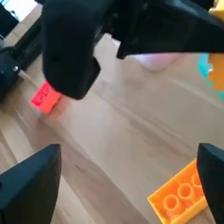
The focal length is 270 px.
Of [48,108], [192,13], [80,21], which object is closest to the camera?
[80,21]

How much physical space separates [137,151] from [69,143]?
107 millimetres

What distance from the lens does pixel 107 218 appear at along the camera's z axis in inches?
11.28

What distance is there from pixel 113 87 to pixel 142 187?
15.3 cm

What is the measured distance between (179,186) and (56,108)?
0.797 feet

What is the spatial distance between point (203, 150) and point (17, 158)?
36.2 centimetres

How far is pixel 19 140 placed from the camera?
1.409 feet

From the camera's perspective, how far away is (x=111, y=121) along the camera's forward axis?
35.0 centimetres

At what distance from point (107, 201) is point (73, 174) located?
6.4 cm

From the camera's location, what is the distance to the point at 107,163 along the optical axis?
0.32 meters

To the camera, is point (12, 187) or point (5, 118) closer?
point (12, 187)

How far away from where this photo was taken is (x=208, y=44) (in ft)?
0.59

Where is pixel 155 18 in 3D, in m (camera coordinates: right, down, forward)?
(0.026, -0.056, 0.161)

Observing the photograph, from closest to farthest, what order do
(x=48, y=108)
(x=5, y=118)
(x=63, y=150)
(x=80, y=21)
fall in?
1. (x=80, y=21)
2. (x=63, y=150)
3. (x=48, y=108)
4. (x=5, y=118)

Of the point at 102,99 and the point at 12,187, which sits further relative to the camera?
the point at 102,99

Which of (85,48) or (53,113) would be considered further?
(53,113)

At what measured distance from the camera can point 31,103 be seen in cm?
42.3

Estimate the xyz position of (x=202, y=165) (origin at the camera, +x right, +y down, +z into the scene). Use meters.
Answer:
(0.034, 0.020, 0.101)

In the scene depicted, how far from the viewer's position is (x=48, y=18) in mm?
124

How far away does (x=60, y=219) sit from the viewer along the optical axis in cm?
31.6

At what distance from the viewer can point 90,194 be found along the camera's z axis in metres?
0.31

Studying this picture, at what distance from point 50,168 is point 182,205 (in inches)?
7.08

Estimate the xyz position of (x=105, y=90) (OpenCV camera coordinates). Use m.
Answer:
(-0.010, -0.031, 0.386)
